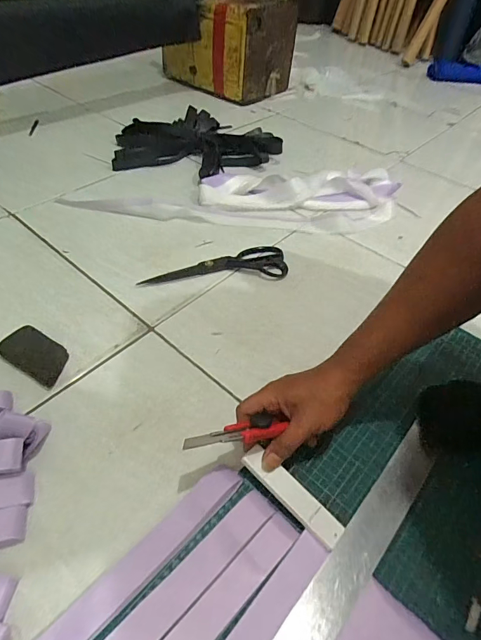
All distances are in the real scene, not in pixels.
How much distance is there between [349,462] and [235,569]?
0.538 feet

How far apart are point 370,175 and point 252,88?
0.539 metres

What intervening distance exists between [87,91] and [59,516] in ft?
4.127

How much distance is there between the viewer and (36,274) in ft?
1.941

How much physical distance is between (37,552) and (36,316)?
0.983ft

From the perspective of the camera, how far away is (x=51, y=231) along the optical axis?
26.21 inches

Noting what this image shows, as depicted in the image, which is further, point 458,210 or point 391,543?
point 391,543

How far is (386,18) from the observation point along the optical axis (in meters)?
2.215

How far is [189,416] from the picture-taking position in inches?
17.97

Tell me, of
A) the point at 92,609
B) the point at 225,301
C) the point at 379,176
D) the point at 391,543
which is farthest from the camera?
the point at 379,176

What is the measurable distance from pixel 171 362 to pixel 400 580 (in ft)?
1.107

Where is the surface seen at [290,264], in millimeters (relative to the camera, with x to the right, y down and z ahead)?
(86, -94, 648)

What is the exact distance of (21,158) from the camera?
0.813m

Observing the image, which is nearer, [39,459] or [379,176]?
[39,459]

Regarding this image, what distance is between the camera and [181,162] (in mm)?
863

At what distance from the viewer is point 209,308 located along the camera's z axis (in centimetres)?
57.5

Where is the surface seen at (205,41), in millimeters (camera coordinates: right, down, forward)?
(-92, -748, 1029)

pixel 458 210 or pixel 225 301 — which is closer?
pixel 458 210

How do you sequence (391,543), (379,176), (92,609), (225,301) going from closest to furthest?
(92,609)
(391,543)
(225,301)
(379,176)

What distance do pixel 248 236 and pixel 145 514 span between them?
19.01 inches

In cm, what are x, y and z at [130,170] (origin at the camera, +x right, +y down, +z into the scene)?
(-23.5, -32.1, 82.1)

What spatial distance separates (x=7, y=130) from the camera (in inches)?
35.12

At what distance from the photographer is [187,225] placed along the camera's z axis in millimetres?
702
